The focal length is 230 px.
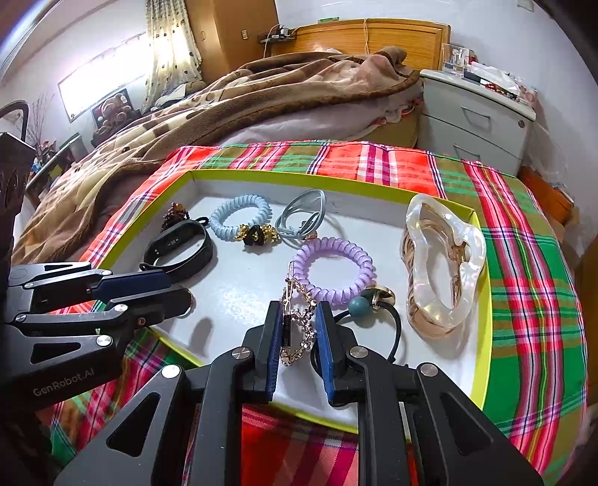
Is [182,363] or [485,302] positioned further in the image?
[182,363]

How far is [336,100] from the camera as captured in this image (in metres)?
0.457

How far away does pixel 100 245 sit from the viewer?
0.716 feet

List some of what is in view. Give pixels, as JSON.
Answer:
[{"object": "chain bracelet", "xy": [299, 325]}]

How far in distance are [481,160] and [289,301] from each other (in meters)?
0.776

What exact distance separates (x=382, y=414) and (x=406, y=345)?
0.076 meters

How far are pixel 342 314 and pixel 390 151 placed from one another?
0.213m

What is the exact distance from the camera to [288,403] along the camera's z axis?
101 millimetres

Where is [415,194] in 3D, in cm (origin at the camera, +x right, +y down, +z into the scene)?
(8.5, -4.1, 14.7)

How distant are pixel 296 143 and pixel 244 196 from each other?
0.426 feet

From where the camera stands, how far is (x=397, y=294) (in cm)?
13.5

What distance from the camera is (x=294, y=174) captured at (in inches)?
7.19

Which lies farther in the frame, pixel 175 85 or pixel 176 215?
pixel 175 85

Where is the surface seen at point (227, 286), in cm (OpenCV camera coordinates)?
(-4.9, 2.5, 15.6)

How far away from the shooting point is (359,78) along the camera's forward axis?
0.588 meters

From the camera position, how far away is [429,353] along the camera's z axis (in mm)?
107

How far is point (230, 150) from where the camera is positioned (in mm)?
301

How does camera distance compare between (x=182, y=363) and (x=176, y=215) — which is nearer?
(x=182, y=363)
